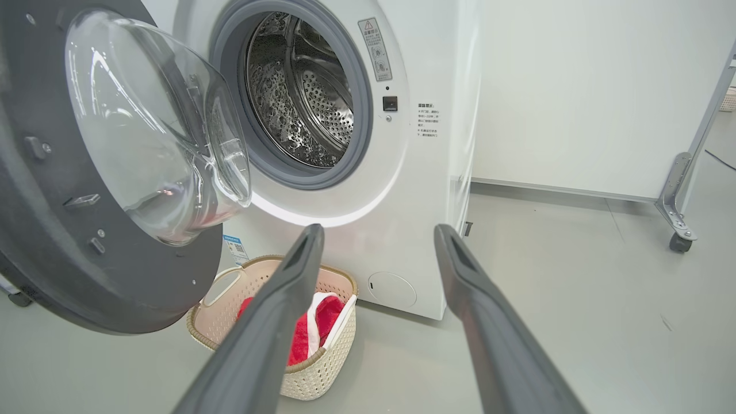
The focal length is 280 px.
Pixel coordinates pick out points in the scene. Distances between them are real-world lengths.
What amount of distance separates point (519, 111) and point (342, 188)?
2.145 ft

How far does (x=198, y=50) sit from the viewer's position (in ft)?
1.491

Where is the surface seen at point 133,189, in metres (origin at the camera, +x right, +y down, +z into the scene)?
(-0.212, -0.038, 0.249)

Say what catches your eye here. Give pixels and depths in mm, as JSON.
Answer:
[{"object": "white front-loading washing machine", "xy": [425, 190], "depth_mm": 425}]

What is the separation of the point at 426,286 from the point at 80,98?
51.4 centimetres

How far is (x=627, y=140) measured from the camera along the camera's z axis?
734 mm

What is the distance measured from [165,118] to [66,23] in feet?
0.322

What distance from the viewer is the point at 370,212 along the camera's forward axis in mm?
490

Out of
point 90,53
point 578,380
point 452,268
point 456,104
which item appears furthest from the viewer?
point 578,380

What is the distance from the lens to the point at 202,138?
32.2 cm

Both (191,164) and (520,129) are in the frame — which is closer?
(191,164)

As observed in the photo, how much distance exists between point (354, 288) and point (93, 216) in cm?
38.3

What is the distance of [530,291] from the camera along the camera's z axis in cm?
61.4

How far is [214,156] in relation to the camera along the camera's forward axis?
33.6 centimetres

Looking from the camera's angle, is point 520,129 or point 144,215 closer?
point 144,215

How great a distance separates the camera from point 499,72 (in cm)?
79.4

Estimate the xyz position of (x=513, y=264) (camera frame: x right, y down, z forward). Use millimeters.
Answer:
(369, 85, 698)

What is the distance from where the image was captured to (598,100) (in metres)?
0.722
